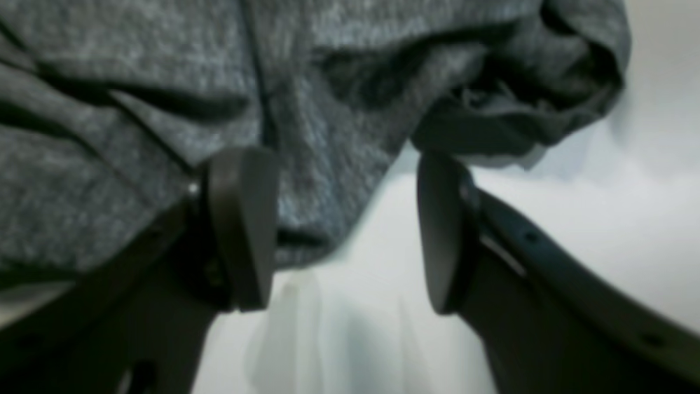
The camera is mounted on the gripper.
Between the point at (x=167, y=87) and the point at (x=680, y=247), the one lying at greater depth is the point at (x=680, y=247).
Between the point at (x=301, y=285) and the point at (x=159, y=266), the one more in the foreground is the point at (x=159, y=266).
The point at (x=289, y=58) appears at a camera distance of 169 millimetres.
The camera depth at the point at (x=352, y=121) is 181 millimetres.
Measured from the camera, the point at (x=282, y=55) is 171 millimetres away.
